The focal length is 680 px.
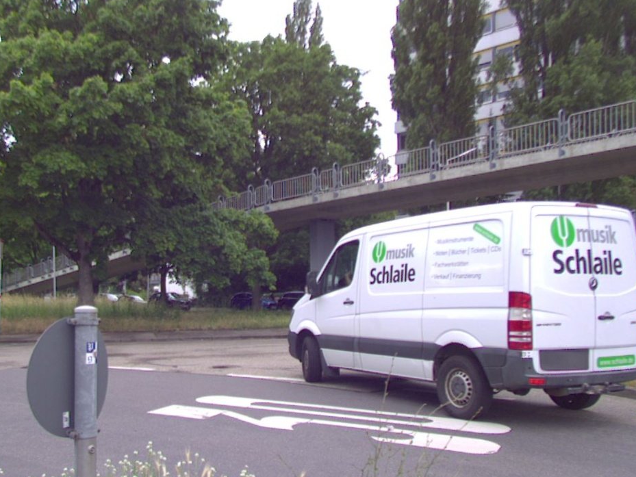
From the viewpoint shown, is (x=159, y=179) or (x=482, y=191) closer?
(x=159, y=179)

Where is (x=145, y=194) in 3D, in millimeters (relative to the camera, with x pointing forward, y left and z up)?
(24220, 6239, 1549)

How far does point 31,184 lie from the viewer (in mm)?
18669

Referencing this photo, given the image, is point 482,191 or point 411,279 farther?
point 482,191

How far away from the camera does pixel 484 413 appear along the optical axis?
7.53m

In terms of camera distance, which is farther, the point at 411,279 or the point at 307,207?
the point at 307,207

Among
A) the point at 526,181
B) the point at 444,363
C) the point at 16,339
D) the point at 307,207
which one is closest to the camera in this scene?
the point at 444,363

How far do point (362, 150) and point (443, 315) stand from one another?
31.0 m

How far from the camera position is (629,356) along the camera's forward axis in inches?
291

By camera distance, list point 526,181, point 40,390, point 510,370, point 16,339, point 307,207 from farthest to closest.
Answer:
point 307,207
point 526,181
point 16,339
point 40,390
point 510,370

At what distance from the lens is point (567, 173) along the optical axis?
2317 cm

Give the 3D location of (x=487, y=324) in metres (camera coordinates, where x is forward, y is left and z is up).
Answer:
(7.55, -1.76, -0.90)

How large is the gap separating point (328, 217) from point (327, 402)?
70.0 feet

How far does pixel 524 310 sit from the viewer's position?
7.19 metres

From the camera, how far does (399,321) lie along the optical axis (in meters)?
8.68

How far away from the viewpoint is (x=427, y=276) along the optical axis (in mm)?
8274

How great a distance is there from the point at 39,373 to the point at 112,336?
1145 cm

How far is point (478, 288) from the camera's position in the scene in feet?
25.4

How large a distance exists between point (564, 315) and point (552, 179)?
17442 mm

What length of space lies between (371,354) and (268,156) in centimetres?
2995

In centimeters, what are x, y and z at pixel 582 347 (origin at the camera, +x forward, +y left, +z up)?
(701, -252, -104)

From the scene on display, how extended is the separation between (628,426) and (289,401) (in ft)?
12.5

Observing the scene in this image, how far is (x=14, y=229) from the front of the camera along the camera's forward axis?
24.1m
